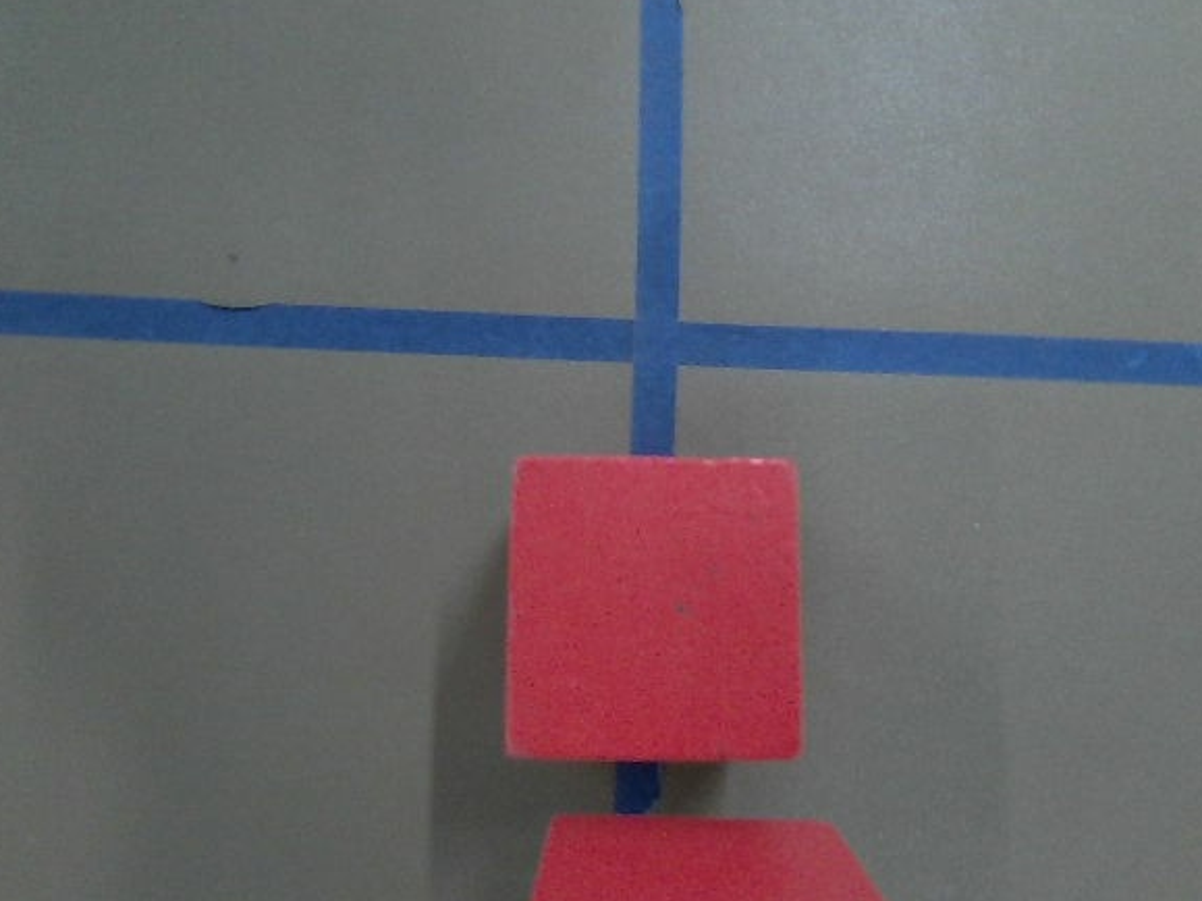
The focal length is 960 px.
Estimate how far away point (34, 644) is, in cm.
20.8
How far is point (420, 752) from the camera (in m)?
0.207
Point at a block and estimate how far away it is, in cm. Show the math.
Location: (654, 565)
Endpoints: (653, 457), (653, 760)
Size in the image = 760 − 457 = 303 px
Physical size ≈ 5.1 cm
Distance = focal length × physical size / size in the image = 960 × 5.1 / 303 = 16.2 cm
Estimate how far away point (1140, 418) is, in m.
0.218
